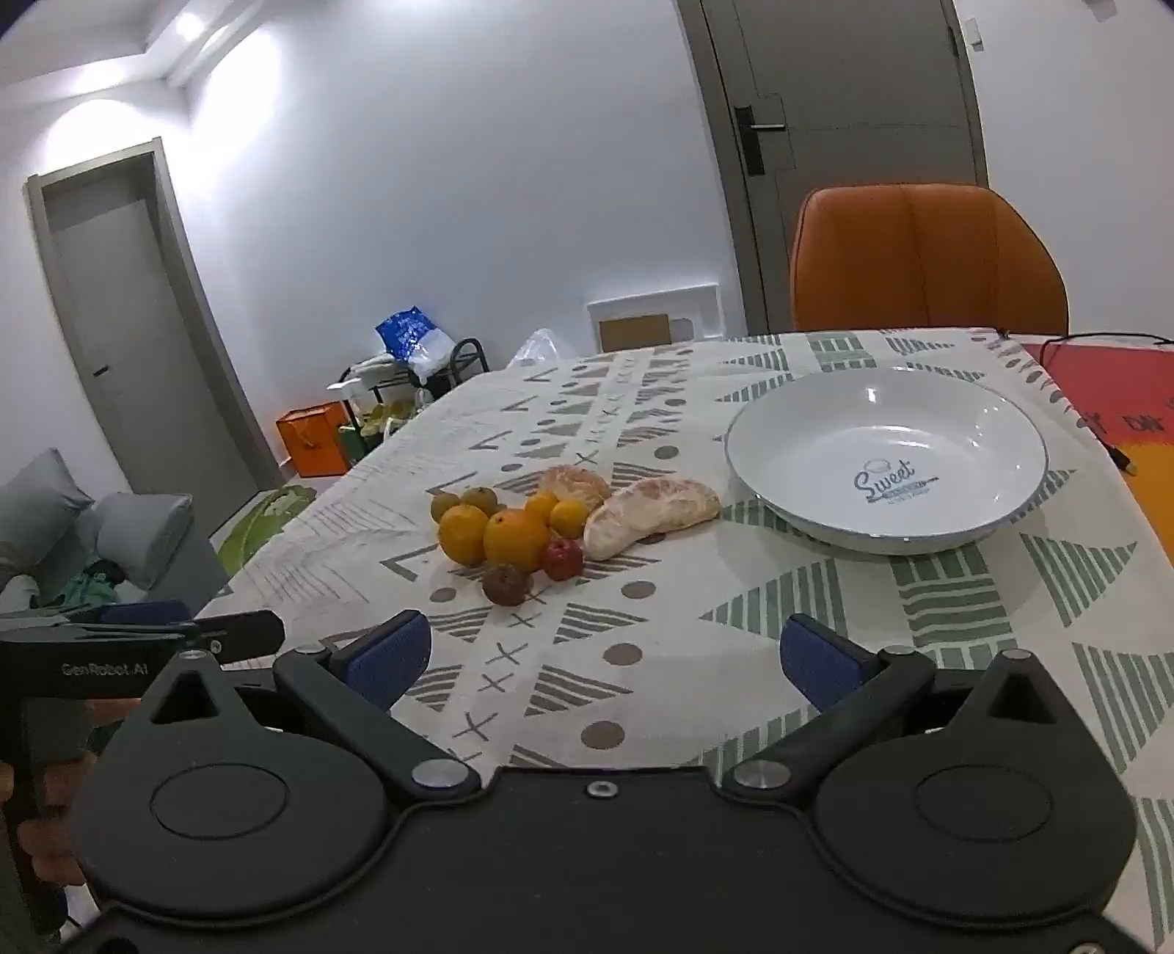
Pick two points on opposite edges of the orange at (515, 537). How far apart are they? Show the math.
Physical size ≈ 3.9 cm
Endpoints: (485, 529), (546, 547)
Apparent size = √((546 - 485)² + (547 - 529)²) = 64 px
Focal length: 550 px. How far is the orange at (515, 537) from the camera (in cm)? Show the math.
Distance = focal length × physical size / apparent size = 550 × 3.9 / 64 = 33.5 cm
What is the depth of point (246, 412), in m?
2.374
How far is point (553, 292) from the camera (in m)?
1.882
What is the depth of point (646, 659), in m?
0.254
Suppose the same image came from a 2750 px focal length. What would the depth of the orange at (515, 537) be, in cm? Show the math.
Distance = focal length × physical size / apparent size = 2750 × 3.9 / 64 = 167.6 cm
